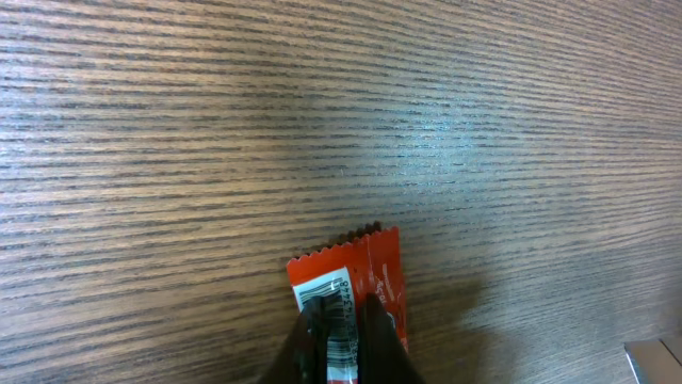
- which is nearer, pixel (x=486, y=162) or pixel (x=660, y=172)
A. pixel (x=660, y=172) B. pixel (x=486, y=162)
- B
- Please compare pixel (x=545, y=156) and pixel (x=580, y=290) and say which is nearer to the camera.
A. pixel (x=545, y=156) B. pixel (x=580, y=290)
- A
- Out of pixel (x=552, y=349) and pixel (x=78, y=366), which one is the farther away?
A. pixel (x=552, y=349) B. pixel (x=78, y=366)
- A
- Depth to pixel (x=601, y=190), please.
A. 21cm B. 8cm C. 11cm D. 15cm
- D
